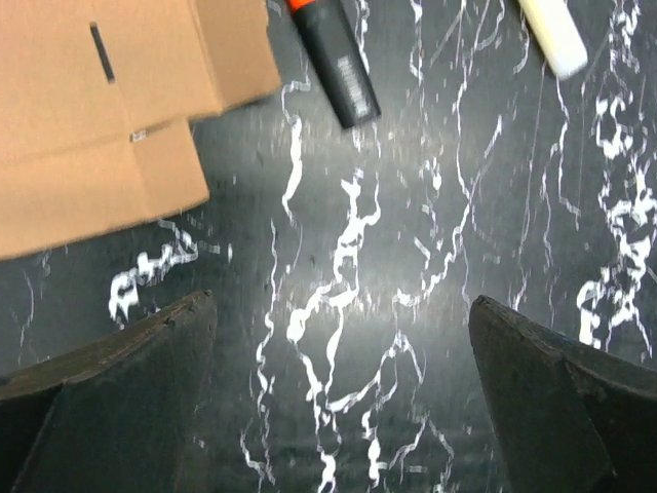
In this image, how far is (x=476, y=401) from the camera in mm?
320

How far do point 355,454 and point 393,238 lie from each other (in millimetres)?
156

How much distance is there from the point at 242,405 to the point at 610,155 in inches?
12.14

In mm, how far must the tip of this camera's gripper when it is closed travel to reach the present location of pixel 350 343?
155

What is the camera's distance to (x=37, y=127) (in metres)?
0.246

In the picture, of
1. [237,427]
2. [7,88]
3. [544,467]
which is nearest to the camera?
[544,467]

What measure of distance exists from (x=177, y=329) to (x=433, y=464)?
27.6 cm

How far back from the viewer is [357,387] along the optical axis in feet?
0.995

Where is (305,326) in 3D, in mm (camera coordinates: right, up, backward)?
(-15, -52, -290)

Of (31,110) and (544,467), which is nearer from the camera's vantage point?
(544,467)

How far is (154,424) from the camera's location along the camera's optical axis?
10.4 cm

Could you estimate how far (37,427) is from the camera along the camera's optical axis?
0.066m

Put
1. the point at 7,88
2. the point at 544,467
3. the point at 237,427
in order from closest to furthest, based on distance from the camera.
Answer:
the point at 544,467
the point at 7,88
the point at 237,427

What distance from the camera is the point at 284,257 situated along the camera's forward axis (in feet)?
0.922

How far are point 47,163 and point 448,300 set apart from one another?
0.257m

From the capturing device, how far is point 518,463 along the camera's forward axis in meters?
0.104

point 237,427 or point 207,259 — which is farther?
point 237,427

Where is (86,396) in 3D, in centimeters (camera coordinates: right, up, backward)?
(-4.2, -2.6, -7.8)

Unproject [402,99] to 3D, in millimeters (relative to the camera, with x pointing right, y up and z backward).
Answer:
(47, 92, -277)

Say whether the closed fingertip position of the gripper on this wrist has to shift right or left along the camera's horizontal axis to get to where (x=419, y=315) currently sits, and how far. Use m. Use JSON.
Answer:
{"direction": "right", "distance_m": 0.058}

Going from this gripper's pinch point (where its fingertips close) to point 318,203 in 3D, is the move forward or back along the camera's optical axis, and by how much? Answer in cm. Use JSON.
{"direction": "forward", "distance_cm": 13.0}

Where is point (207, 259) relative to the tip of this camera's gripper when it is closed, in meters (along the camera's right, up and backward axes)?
(-0.078, 0.011, -0.125)

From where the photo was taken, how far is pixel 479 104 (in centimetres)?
28.5

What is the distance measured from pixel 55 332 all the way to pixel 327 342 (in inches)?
6.44

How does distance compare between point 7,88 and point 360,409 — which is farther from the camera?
point 360,409

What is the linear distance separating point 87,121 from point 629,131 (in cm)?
35.3

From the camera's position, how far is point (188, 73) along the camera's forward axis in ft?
0.833
